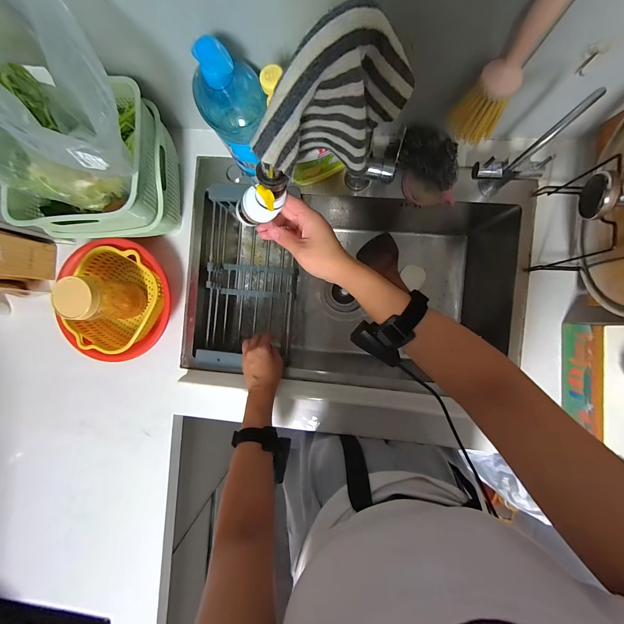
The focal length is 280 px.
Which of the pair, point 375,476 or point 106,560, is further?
point 106,560

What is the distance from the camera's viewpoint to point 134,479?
0.602m

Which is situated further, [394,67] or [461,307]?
[461,307]

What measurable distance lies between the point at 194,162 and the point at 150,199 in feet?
0.559

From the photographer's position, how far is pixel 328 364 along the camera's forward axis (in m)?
0.801

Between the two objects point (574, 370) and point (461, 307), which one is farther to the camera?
point (461, 307)

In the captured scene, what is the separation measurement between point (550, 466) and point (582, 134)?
1.930 feet

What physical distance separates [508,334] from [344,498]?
1.421 ft

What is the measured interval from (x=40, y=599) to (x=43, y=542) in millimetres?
134

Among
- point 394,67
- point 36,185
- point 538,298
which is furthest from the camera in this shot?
point 538,298

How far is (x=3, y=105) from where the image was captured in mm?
289

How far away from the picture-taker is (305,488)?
46.2cm

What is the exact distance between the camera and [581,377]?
48.0cm

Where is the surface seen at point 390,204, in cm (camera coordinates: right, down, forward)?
(20.1, -27.3, 71.6)

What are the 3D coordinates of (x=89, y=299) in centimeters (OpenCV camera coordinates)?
(-36.3, -2.1, 45.8)

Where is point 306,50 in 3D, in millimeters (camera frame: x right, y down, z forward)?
(-4, -200, 215)

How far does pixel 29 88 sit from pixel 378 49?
513 millimetres

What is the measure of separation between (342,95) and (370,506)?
1.513ft

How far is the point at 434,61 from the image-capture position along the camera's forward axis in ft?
1.352

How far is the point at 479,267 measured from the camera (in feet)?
2.119

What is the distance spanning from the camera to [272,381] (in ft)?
1.625

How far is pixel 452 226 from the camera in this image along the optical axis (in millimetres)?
709

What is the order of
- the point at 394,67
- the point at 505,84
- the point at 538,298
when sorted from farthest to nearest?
the point at 538,298
the point at 505,84
the point at 394,67
